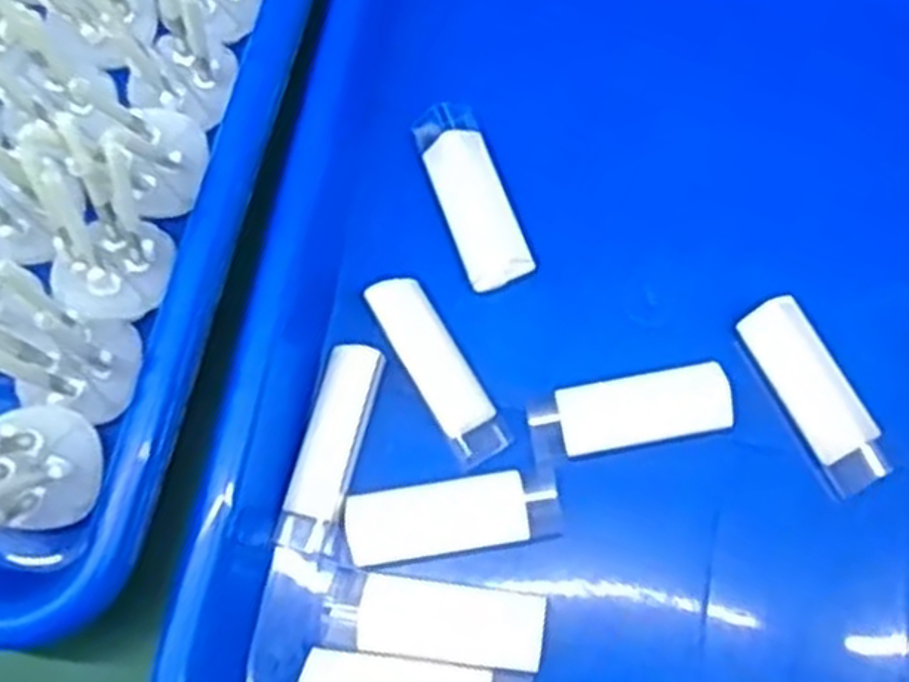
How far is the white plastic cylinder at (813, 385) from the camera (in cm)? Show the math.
Endpoints: (758, 307), (872, 485)
Actual span: about 6.9 cm
Span in the image = sqrt((872 - 758)^2 + (485 - 307)^2) = 211 px
Focal length: about 1050 px
Distance = focal length * actual span / span in the image = 1050 * 6.9 / 211 = 34.3 cm
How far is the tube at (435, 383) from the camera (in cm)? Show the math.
Endpoints: (383, 280), (491, 457)
Actual span: about 6.7 cm
Span in the image = sqrt((491 - 383)^2 + (457 - 280)^2) = 207 px
Distance = focal length * actual span / span in the image = 1050 * 6.7 / 207 = 34.0 cm
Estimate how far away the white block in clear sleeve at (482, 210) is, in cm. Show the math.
Endpoints: (436, 107), (506, 286)
Actual span: about 6.7 cm
Span in the image = sqrt((506 - 436)^2 + (286 - 107)^2) = 192 px
Distance = focal length * actual span / span in the image = 1050 * 6.7 / 192 = 36.6 cm
